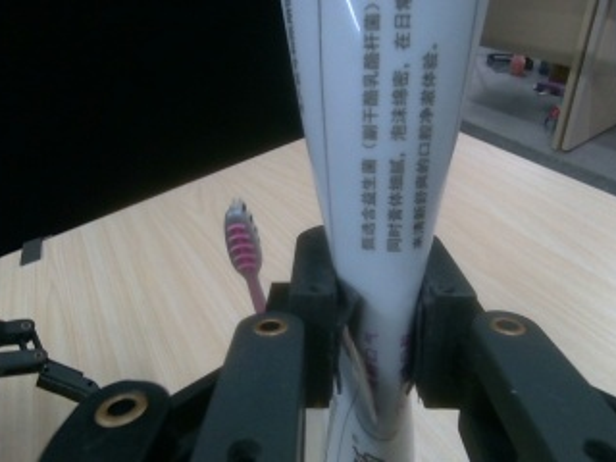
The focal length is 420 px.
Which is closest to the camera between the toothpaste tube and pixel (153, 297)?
the toothpaste tube
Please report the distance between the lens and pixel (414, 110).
6.0 centimetres
